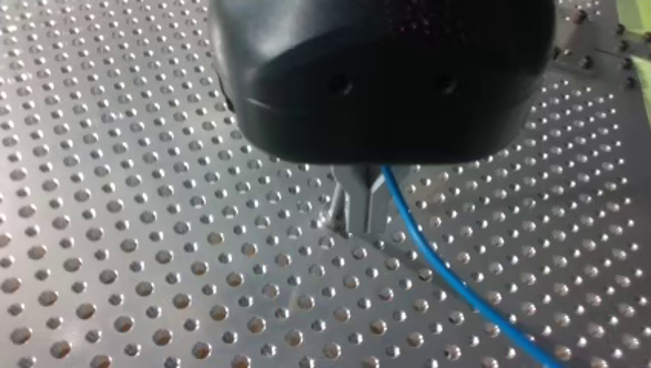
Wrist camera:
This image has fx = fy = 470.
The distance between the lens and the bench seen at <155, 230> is 261 mm.
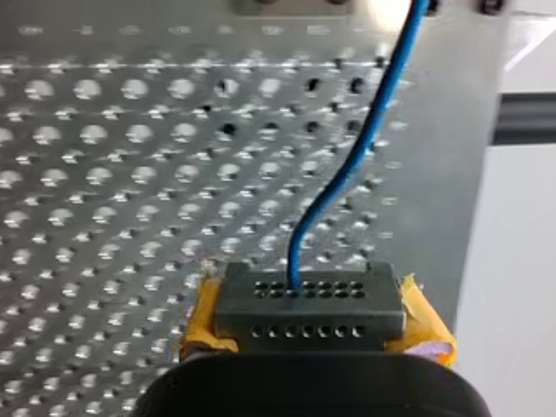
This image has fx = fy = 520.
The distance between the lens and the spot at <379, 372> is 78 mm.
